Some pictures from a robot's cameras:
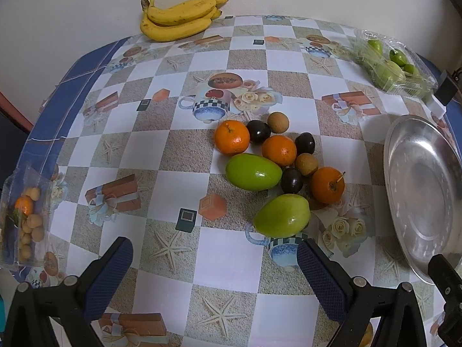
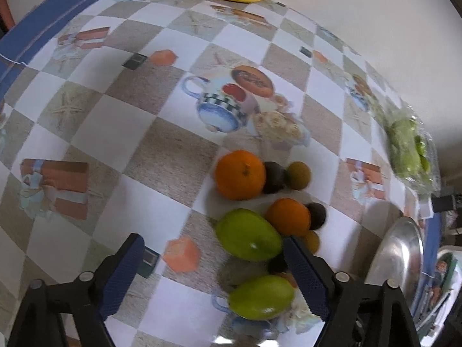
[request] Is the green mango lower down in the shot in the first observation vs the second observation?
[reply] no
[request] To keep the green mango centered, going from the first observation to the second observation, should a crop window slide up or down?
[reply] down
